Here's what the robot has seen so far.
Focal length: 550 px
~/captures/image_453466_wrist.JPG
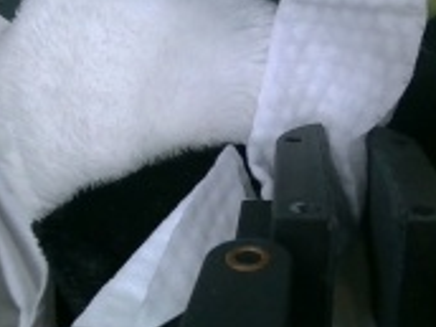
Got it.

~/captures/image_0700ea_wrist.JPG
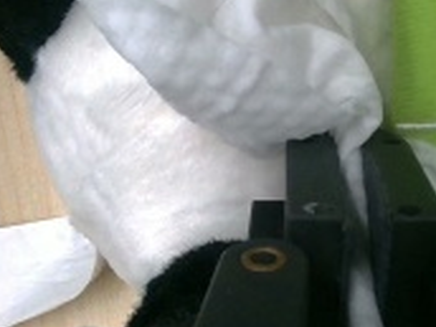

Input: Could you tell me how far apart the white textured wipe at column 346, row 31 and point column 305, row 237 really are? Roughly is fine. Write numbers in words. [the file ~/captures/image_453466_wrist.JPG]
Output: Five centimetres.
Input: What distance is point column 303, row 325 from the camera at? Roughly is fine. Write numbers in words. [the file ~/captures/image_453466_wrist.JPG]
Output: Eight centimetres.
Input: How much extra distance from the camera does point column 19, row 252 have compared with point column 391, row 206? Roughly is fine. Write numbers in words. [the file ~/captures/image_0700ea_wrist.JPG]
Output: Fourteen centimetres.
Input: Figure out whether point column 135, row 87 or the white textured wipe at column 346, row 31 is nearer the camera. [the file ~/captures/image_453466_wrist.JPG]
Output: The white textured wipe at column 346, row 31.
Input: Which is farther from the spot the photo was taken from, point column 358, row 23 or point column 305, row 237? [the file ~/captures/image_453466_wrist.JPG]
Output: Point column 358, row 23.
